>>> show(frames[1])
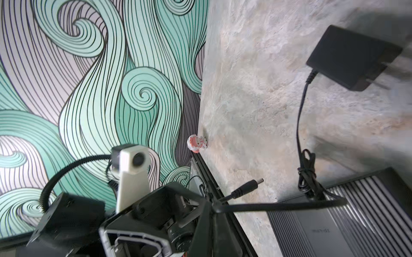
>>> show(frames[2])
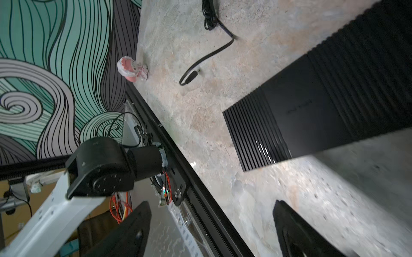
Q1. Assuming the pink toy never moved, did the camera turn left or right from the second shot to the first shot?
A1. left

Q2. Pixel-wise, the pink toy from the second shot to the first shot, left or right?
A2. right

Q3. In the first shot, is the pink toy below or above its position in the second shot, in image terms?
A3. below

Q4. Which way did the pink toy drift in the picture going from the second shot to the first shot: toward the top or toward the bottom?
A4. toward the bottom

